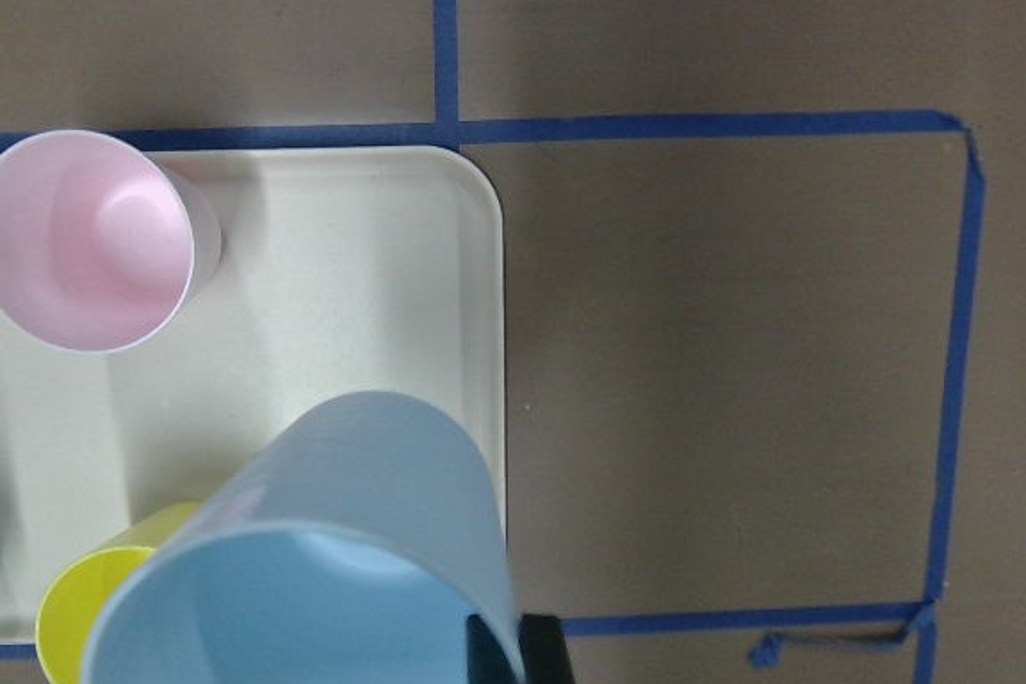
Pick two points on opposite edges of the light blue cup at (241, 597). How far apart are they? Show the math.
Actual size ≈ 7.6 cm
Edges: (96, 623), (505, 551)
Apparent size = √((505 − 96)² + (623 − 551)²) = 415 px
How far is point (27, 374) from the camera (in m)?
0.387
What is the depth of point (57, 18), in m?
0.359
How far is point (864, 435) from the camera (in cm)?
42.1
